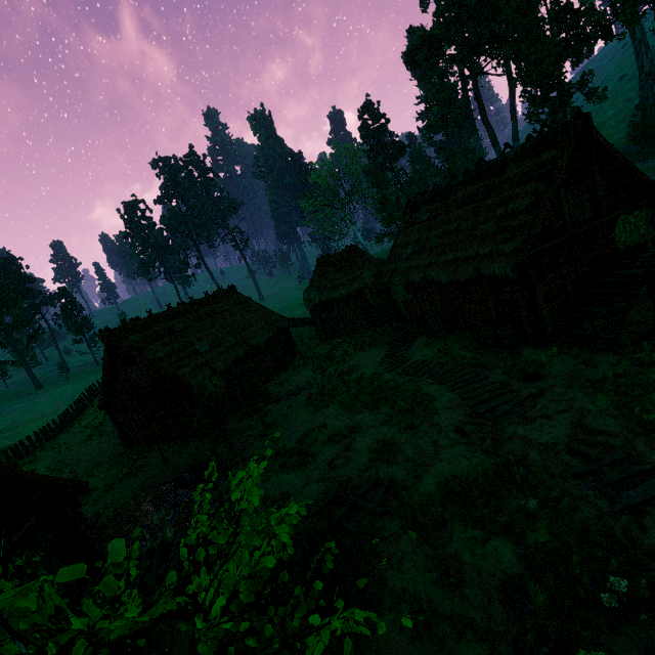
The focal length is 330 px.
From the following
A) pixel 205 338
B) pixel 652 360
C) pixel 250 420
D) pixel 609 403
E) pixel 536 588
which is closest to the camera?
pixel 536 588

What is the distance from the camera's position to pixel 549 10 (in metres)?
30.5

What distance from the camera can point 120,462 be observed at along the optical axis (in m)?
20.3

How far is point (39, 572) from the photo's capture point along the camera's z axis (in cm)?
554

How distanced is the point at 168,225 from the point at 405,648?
236 ft

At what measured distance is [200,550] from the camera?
3.71 meters

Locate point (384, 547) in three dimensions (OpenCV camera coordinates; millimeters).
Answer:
(1222, 4721, 7043)

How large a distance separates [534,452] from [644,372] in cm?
428

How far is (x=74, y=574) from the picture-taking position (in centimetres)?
168

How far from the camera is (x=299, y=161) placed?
251 ft

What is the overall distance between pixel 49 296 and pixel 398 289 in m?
72.9

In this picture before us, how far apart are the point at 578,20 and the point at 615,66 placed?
74.3m

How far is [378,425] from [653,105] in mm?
53945

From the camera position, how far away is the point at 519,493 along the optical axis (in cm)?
690

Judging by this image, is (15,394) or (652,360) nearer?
(652,360)

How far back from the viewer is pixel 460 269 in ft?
51.2

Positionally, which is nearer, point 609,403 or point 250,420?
point 609,403

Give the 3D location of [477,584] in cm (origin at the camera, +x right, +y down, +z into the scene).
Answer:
(263, 451, 573)

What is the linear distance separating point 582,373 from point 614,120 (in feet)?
251

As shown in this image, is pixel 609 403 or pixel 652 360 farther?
pixel 652 360

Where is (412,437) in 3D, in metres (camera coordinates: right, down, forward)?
(2.76, 3.56, 10.59)

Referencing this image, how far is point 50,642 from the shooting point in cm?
284

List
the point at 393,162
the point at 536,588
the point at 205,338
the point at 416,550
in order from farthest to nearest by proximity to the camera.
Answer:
the point at 393,162 → the point at 205,338 → the point at 416,550 → the point at 536,588
